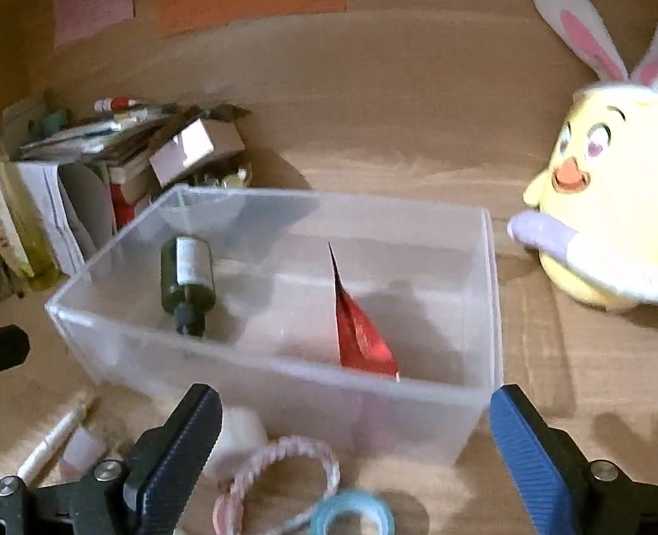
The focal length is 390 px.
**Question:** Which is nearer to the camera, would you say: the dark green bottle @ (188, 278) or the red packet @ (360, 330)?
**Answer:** the red packet

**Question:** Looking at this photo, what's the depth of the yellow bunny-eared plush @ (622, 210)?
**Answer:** 20.1 cm

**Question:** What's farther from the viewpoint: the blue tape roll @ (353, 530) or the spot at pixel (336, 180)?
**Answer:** the spot at pixel (336, 180)

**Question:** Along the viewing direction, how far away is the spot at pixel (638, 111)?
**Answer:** 18.9 cm

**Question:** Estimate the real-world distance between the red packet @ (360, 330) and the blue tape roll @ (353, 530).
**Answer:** 10.4 cm

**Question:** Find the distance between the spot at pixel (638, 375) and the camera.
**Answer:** 20.9 cm

